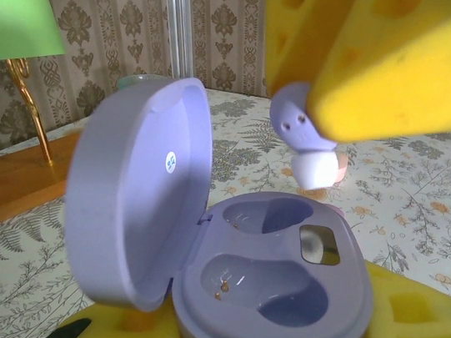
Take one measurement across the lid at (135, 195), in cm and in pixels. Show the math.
Real size: about 3.8 cm
Opposite edges: (116, 303), (157, 81)
Size in the image = sqrt((157 - 116)^2 + (303 - 81)^2) = 226 px
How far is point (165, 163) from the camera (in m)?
0.08
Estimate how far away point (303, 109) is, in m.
0.07
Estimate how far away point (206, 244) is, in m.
0.07
